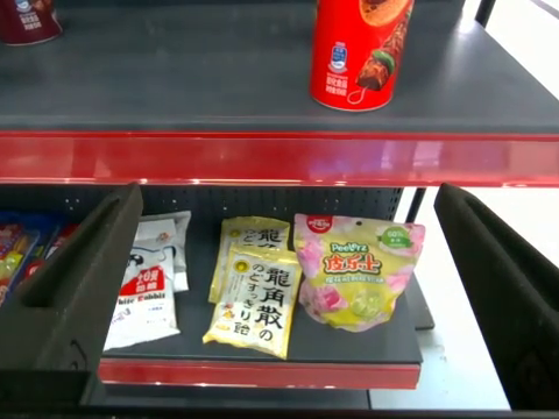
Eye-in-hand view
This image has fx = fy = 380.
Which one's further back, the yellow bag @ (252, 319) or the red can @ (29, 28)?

The yellow bag is the farther one.

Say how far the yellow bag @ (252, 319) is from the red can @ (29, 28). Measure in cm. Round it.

~48 cm

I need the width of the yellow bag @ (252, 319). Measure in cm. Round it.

Around 12 cm across.

